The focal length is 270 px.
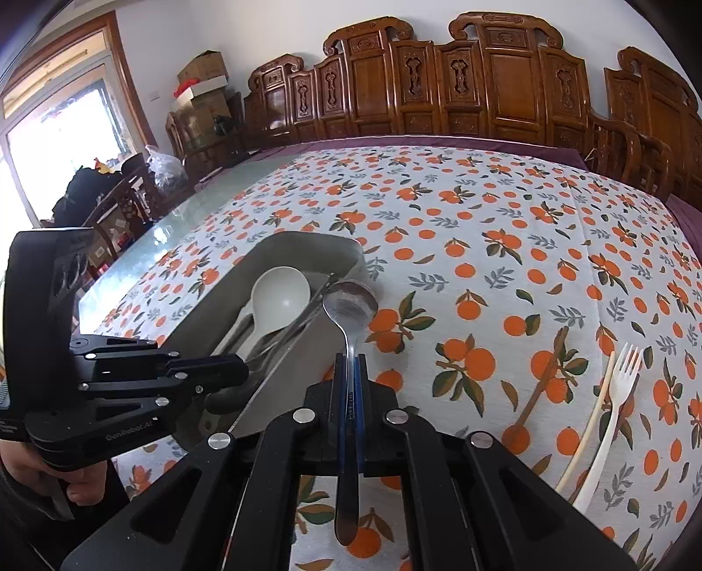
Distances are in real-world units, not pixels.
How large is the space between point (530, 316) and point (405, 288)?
12.0 centimetres

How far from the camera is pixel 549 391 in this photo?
0.146 m

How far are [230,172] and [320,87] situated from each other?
844 mm

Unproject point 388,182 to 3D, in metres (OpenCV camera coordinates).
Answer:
(0.068, -0.195, 0.433)

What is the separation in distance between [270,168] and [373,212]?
0.521 m

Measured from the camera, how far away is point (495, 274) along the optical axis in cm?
23.6

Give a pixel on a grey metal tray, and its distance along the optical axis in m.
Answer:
(206, 303), 0.227 m

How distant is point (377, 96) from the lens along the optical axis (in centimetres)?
107.9

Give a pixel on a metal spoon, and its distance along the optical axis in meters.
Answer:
[350,303], 0.141 meters

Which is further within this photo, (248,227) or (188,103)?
(188,103)

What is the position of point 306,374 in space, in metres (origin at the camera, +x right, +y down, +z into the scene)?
(-0.030, 0.055, 0.182)

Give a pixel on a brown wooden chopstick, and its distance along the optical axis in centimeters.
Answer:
(544, 378), 15.4 centimeters

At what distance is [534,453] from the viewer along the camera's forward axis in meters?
0.121

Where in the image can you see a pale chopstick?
[594, 413]

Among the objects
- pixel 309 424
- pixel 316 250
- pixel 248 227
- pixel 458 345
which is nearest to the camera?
pixel 309 424

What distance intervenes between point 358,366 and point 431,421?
0.089 m

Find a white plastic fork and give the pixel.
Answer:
[623,374]

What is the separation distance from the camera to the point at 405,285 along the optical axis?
0.830ft

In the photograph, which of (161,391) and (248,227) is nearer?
(161,391)

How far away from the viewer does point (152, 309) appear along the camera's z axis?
33.7 cm

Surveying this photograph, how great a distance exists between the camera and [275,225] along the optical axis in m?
0.411

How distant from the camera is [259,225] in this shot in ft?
1.407
